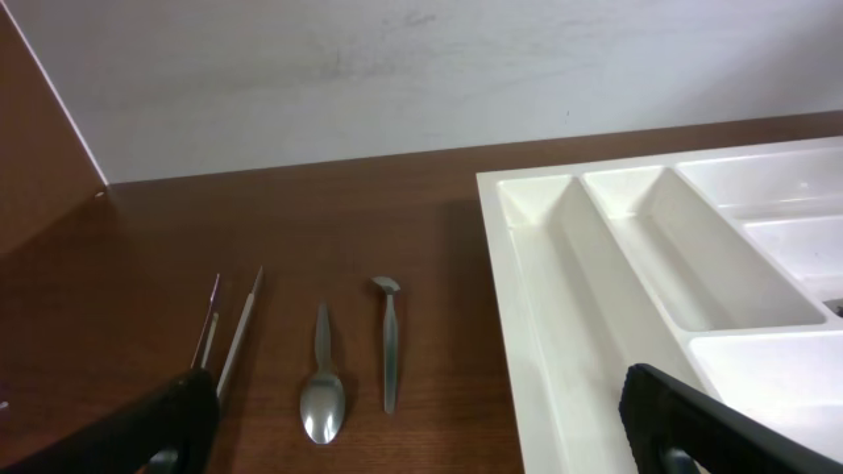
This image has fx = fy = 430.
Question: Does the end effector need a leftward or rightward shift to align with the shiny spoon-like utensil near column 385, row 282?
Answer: Left!

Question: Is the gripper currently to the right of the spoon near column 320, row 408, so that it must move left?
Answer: Yes.

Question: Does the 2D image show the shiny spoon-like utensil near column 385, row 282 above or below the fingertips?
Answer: In the 2D image, the shiny spoon-like utensil near column 385, row 282 is above the fingertips.

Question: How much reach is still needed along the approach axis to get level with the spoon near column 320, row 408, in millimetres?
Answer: I'd say 116 millimetres.

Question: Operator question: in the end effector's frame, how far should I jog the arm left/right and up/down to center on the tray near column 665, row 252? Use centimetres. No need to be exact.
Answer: In gripper coordinates, pointing the fingers straight at the tray near column 665, row 252 calls for a shift of 21 centimetres to the right and 10 centimetres down.

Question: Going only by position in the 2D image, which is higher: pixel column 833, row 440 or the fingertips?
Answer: In the 2D image, the fingertips appear higher than pixel column 833, row 440.

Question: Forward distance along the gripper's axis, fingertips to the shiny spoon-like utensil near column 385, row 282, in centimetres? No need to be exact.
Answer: Around 25 centimetres to go.

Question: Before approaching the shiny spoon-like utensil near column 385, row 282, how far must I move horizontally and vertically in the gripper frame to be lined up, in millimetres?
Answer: Shift 33 millimetres to the left and 127 millimetres down.

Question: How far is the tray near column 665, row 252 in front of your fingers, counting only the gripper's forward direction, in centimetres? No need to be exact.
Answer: The tray near column 665, row 252 is 26 centimetres ahead.

